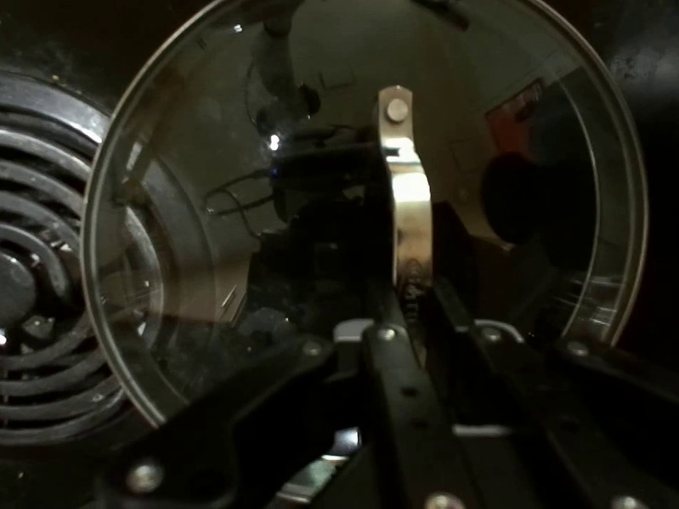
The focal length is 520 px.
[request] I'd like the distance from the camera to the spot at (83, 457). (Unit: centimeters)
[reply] 25.2 centimeters.
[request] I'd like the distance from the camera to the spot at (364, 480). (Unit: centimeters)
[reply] 8.5 centimeters.
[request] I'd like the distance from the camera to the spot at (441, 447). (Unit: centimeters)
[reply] 8.2 centimeters.
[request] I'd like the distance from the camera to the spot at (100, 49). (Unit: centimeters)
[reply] 19.9 centimeters.
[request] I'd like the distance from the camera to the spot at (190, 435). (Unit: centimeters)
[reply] 9.0 centimeters.
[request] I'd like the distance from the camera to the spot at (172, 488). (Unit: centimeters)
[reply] 8.0 centimeters.
